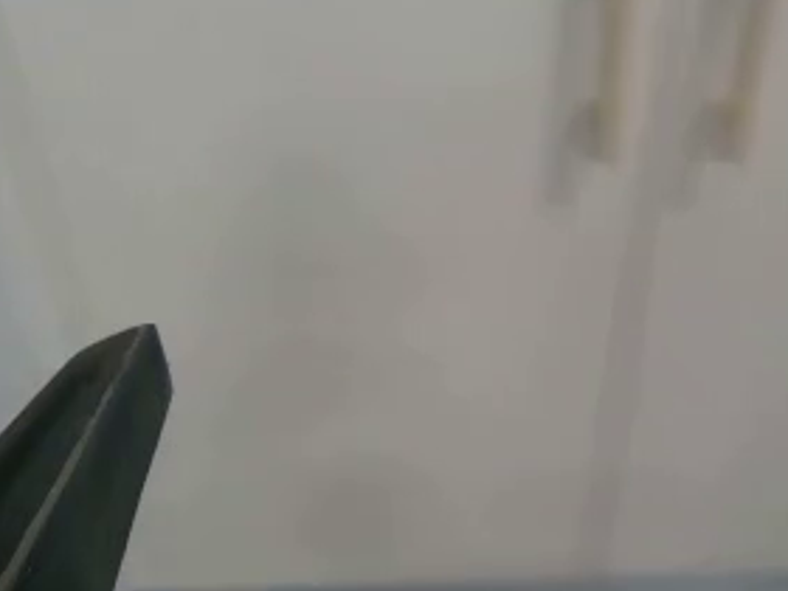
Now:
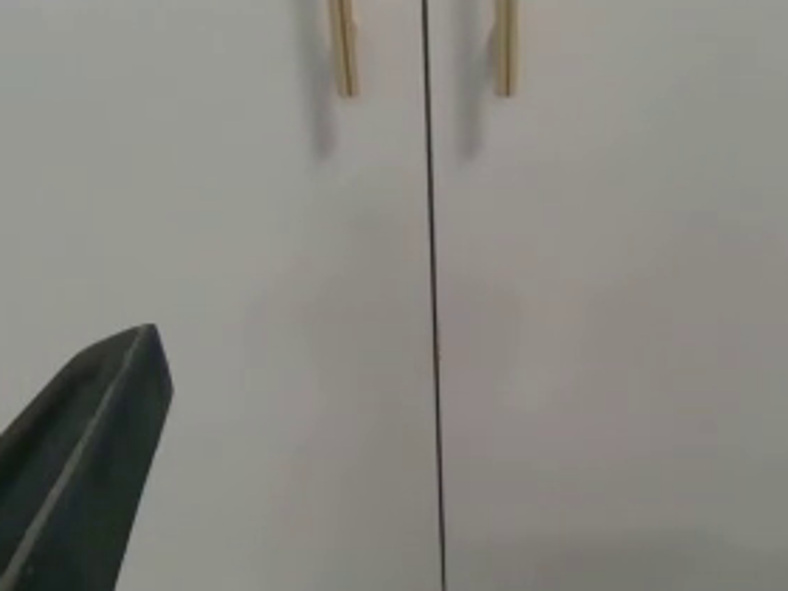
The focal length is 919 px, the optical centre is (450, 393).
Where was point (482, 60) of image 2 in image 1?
[705, 122]
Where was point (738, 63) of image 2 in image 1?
out of view
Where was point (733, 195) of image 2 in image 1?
out of view
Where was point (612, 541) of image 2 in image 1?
[744, 517]
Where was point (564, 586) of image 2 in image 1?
[697, 557]
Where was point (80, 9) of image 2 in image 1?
[382, 85]
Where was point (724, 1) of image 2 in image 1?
out of view
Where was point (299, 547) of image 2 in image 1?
[475, 529]
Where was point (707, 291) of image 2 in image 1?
out of view
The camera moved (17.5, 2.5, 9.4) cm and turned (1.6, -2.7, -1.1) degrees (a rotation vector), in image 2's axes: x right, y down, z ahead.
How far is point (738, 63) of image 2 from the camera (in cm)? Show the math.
Match in image 1: out of view, so can't triangulate
Estimated depth ≈ 47.5 cm
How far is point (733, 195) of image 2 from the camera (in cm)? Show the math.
Match in image 1: out of view, so can't triangulate
Estimated depth ≈ 52.3 cm
